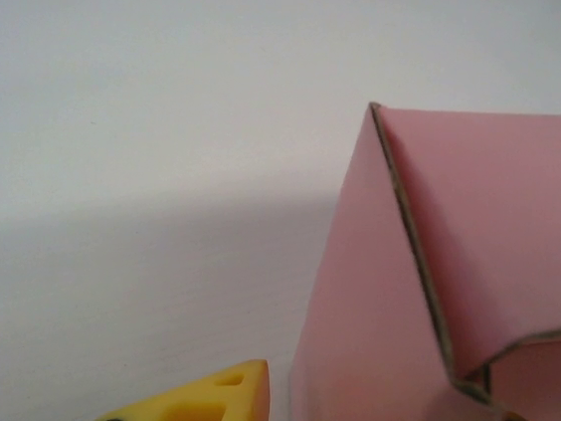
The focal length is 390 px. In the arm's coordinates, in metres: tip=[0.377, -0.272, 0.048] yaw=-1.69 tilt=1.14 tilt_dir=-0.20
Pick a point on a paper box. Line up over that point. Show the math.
Paper box: pixel (470, 298)
Going straight down, the gripper lands at: (317, 380)
Offset right in the picture: about 0.013 m
Offset up in the picture: about -0.005 m (measured parallel to the ground, though from here the point appears above the landing spot)
Picture right, in the arm's axes = (cos(yaw), sin(yaw)) = (cos(-1.69), sin(-1.69)) = (-0.119, -0.993)
Picture up, in the arm's axes = (-sin(yaw), cos(yaw)) = (0.993, -0.119)
Move = offset right * picture right + offset up * picture up = 0.013 * (-0.119, -0.993) + (-0.005) * (0.993, -0.119) = (-0.007, -0.012) m
Target = tip + move = (0.377, -0.272) + (-0.007, -0.012) = (0.370, -0.284) m
Distance to move = sqrt((-0.007)^2 + (-0.012)^2) = 0.014 m
Lined up to begin with (within 0.02 m)? 0.014 < 0.02, so yes
